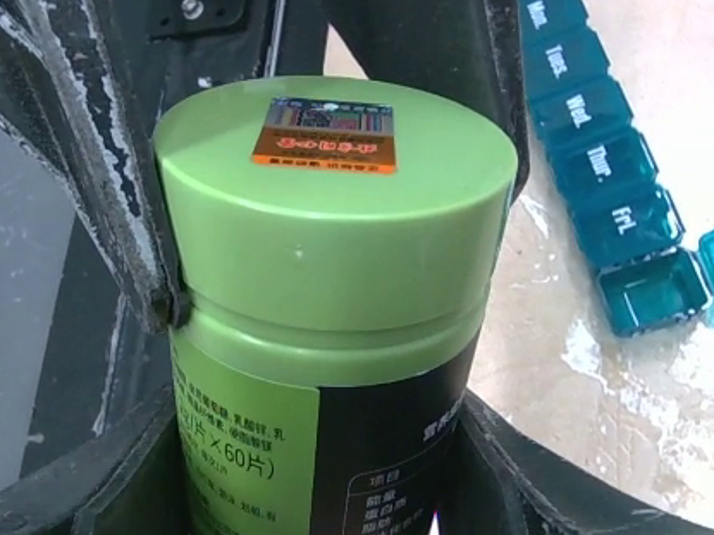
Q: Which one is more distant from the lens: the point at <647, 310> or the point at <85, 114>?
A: The point at <647, 310>.
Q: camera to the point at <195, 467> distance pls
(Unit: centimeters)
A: 10.7 cm.
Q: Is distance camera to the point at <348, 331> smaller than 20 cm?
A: Yep.
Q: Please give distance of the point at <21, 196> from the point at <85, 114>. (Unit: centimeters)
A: 39.5 cm.
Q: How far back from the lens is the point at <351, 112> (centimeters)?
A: 10.0 cm.
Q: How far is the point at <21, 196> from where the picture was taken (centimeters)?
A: 42.6 cm.
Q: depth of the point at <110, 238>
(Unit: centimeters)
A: 8.5 cm.
